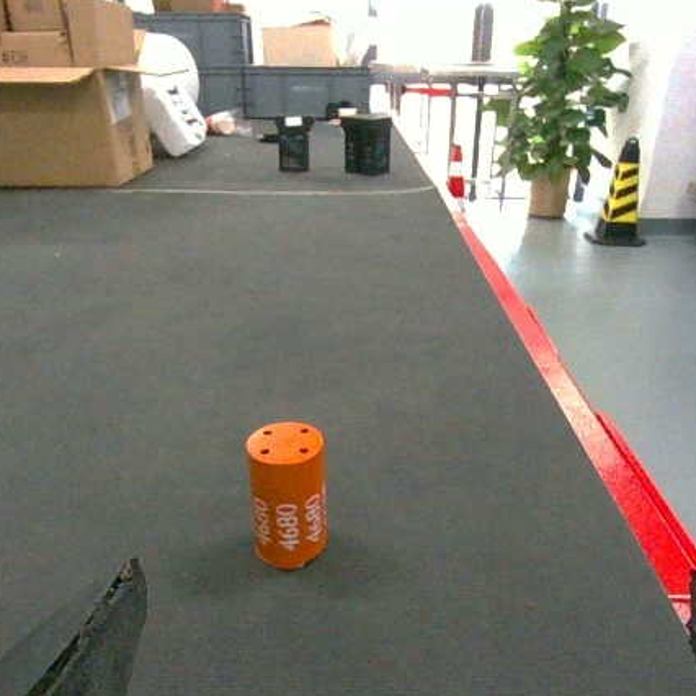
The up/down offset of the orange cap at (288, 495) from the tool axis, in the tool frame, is 165mm down.
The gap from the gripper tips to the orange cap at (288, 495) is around 282mm.
